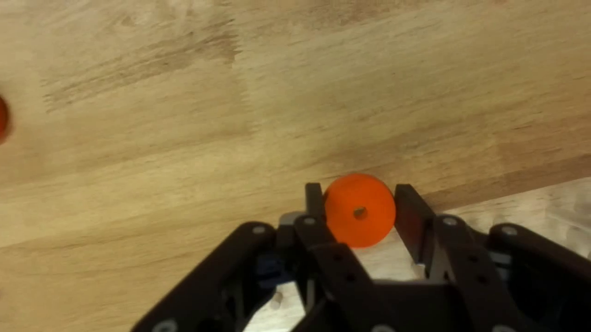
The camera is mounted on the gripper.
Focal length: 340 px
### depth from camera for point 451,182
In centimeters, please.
19.3 centimeters.

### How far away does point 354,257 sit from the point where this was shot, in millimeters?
97 millimeters.

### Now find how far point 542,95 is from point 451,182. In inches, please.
2.6 inches.

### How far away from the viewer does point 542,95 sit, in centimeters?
18.4 centimeters.

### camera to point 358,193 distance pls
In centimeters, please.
16.2 centimeters.

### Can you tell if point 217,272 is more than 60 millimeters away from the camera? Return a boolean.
True

